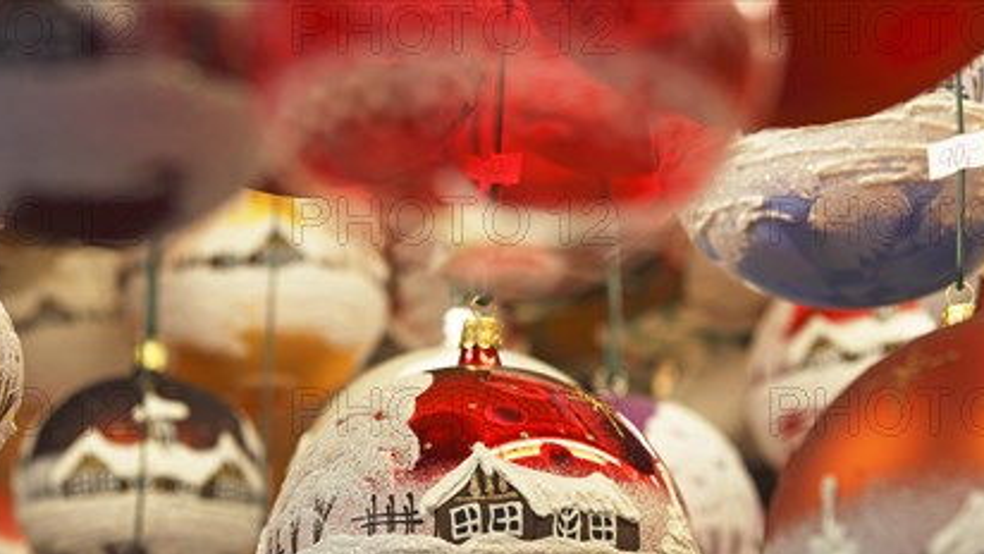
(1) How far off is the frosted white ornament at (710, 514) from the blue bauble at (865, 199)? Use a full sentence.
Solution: Going straight from the blue bauble at (865, 199) to the frosted white ornament at (710, 514) covers 13.5 centimetres.
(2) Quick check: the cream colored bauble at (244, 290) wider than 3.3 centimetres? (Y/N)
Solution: Y
